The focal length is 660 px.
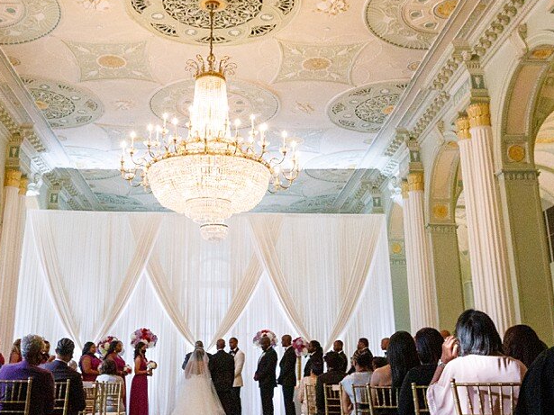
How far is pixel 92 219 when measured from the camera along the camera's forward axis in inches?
495

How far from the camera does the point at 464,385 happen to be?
321cm

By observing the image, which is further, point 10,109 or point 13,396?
point 10,109

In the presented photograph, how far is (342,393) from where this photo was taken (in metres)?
5.99

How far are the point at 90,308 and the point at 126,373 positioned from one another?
3.89 metres

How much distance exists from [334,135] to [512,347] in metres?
7.84

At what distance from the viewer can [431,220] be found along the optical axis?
1008cm

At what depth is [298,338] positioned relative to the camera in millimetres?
12019

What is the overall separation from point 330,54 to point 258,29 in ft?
3.83

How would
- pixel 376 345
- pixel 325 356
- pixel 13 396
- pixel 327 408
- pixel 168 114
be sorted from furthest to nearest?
pixel 376 345
pixel 168 114
pixel 325 356
pixel 327 408
pixel 13 396

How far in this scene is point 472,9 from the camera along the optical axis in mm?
7420

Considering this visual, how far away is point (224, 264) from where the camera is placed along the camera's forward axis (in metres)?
13.1

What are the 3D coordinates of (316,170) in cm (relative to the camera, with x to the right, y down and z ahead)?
(73, -76, 1300)

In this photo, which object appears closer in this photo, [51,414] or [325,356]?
[51,414]

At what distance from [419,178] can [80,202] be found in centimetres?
781

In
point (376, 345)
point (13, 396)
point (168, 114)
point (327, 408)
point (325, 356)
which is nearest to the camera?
point (13, 396)

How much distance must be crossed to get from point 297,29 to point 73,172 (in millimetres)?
6758

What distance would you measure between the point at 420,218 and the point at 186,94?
397 centimetres

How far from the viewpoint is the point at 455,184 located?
1000 centimetres

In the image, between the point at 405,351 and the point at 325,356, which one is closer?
the point at 405,351

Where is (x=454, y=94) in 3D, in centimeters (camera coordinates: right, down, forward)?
(224, -147, 860)

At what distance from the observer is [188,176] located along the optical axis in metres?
6.69

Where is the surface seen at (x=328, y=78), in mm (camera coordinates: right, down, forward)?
(691, -1839, 9279)
